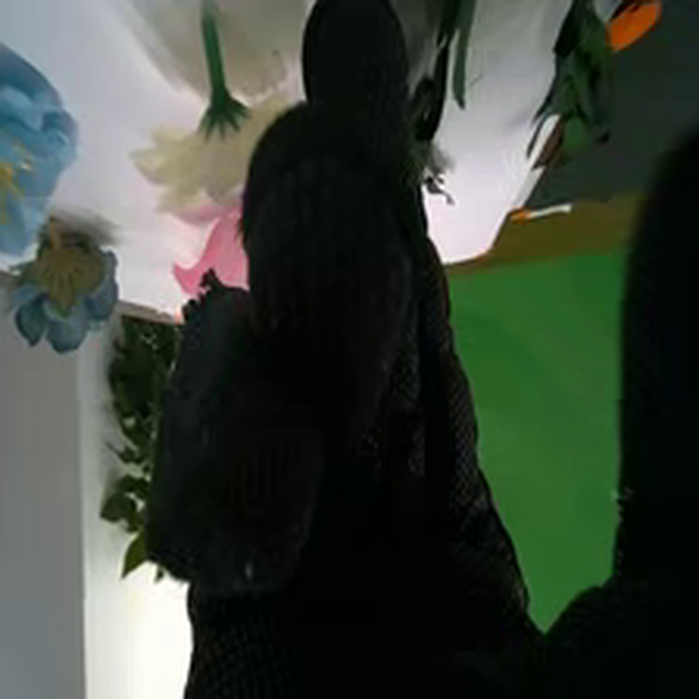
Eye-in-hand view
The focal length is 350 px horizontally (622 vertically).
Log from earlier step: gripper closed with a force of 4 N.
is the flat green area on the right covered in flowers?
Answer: No, it's bare.
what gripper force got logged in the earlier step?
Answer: 4 N
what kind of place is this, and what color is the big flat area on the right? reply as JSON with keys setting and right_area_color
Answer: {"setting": "indoors", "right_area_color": "green"}
camera to the spot at pixel (26, 291) distance pls
Use centimeters.
Answer: 15 cm
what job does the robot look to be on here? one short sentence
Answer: It seems to be handling or arranging artificial flowers.
